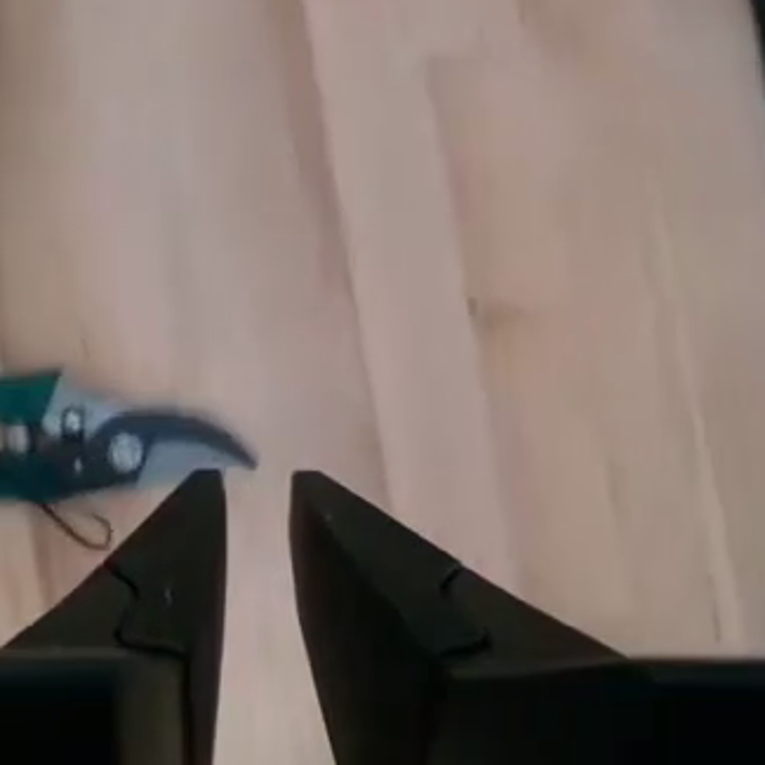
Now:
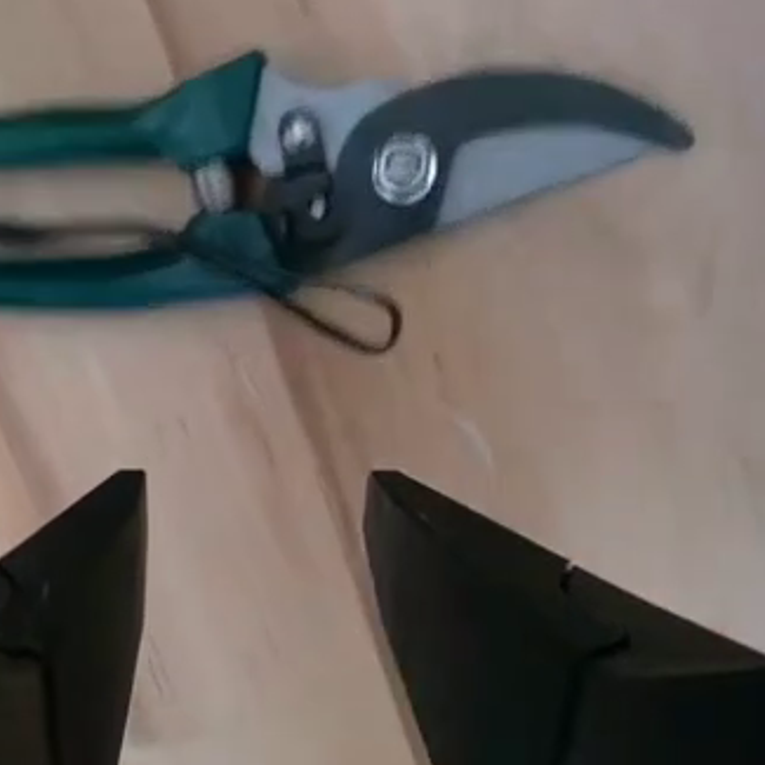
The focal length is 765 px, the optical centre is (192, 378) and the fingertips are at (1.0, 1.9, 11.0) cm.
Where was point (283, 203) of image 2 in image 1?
[56, 455]
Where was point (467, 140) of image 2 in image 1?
[158, 441]
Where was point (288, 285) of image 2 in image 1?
[50, 502]
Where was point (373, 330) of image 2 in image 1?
[98, 538]
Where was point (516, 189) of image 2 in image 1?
[175, 471]
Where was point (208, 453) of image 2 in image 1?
out of view
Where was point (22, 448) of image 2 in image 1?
out of view
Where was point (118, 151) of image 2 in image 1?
out of view
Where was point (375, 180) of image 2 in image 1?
[110, 455]
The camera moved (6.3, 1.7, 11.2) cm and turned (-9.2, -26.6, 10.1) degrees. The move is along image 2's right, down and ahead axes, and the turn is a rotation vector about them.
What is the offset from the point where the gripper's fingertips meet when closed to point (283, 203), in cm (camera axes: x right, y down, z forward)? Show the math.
Match in image 1: (56, 455)
Lens distortion: small
Corrected for the turn = (56, 455) rotated by (9.2, 26.6, -10.1) degrees = (423, 321)
Disparity in x = 423 - 283 = 140 px
Pixels from centre = 423 - 192 = 231 px
Depth = (focal length * move right - pixels from centre * move ahead) / disparity = (765 * 6.3 - 231 * 11.2) / 140 = (4819.5 - 2587.2) / 140 = 2232.3 / 140 = 15.9 cm
Right of the camera = (x - centre x) * depth / focal length = (283 - 192) * 15.9 / 765 = 1.9 cm
Down from the camera = (y - centre y) * depth / focal length = (203 - 378) * 15.9 / 765 = -3.6 cm
From the fingertips = (right, down, depth) - fingertips = (1.9, -3.6, 15.9) - (1.0, 1.9, 11.0) = (0.9, -5.5, 4.9) cm
Is that point where the fingertips would close? no
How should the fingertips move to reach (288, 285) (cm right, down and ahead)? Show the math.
Match in image 1: (50, 502)
Lens distortion: small
Corrected for the turn = (50, 502) rotated by (9.2, 26.6, -10.1) degrees = (425, 369)
Disparity in x = 425 - 288 = 137 px
Pixels from centre = 425 - 192 = 233 px
Depth = (focal length * move right - pixels from centre * move ahead) / disparity = (765 * 6.3 - 233 * 11.2) / 137 = (4819.5 - 2609.6) / 137 = 2209.9 / 137 = 16.1 cm
Right of the camera = (x - centre x) * depth / focal length = (288 - 192) * 16.1 / 765 = 2.0 cm
Down from the camera = (y - centre y) * depth / focal length = (285 - 378) * 16.1 / 765 = -2.0 cm
From the fingertips = (right, down, depth) - fingertips = (2.0, -2.0, 16.1) - (1.0, 1.9, 11.0) = (1.0, -3.9, 5.1) cm
Is that point where the fingertips would close? no
